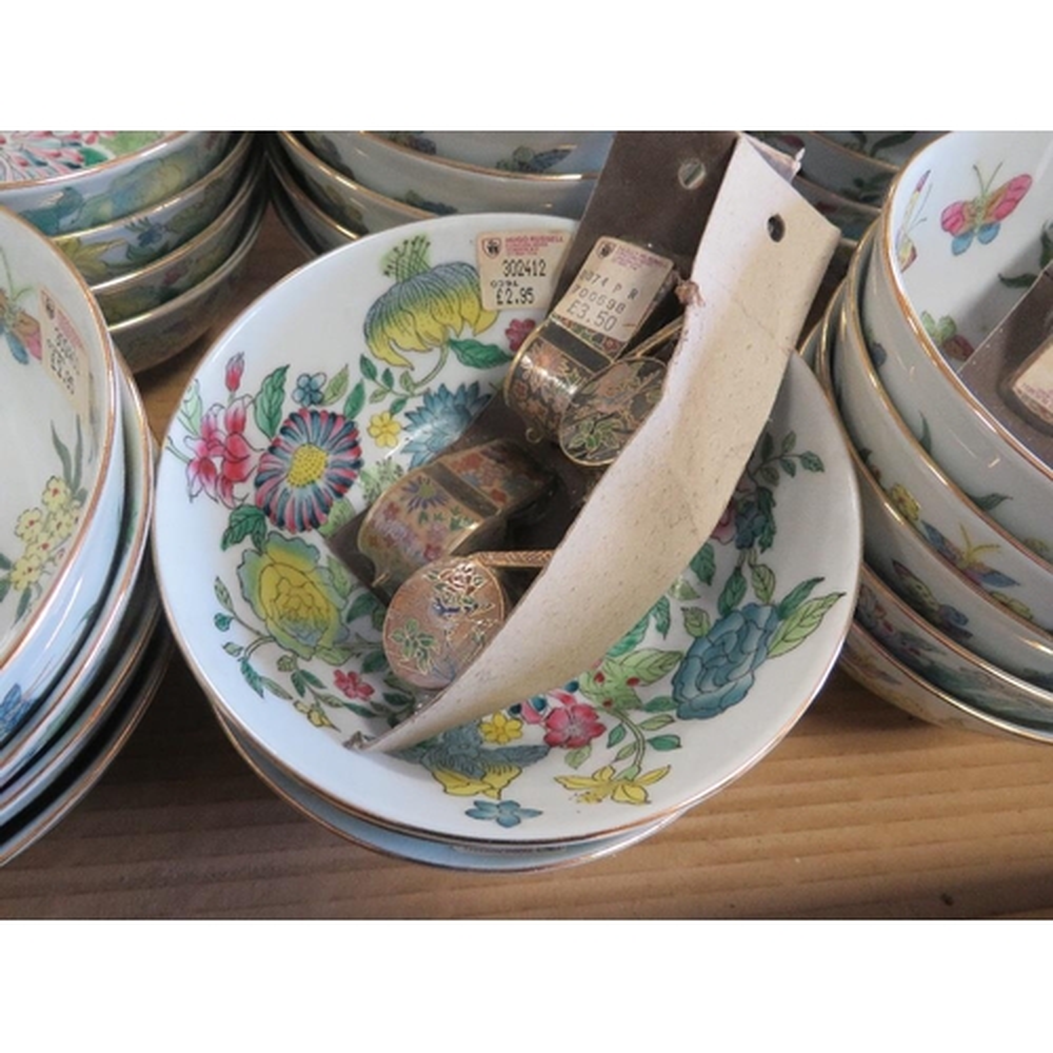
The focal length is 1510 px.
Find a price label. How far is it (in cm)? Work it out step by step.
Pixel: (64, 354)
Edges: (43, 289), (87, 420)
Apparent size = sqrt((87 - 43)^2 + (420 - 289)^2) = 138 px
True size ≈ 2.8 cm
Distance from the camera = focal length * true size / apparent size = 1510 * 2.8 / 138 = 30.6 cm
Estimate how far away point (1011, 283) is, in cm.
36.0
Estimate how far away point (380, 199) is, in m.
0.331
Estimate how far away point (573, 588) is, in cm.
28.0
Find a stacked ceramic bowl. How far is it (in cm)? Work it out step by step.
Pixel: (319, 624)
Edges: (173, 422), (780, 738)
Apparent size = sqrt((780 - 173)^2 + (738 - 422)^2) = 684 px
True size ≈ 14.2 cm
Distance from the camera = focal length * true size / apparent size = 1510 * 14.2 / 684 = 31.3 cm
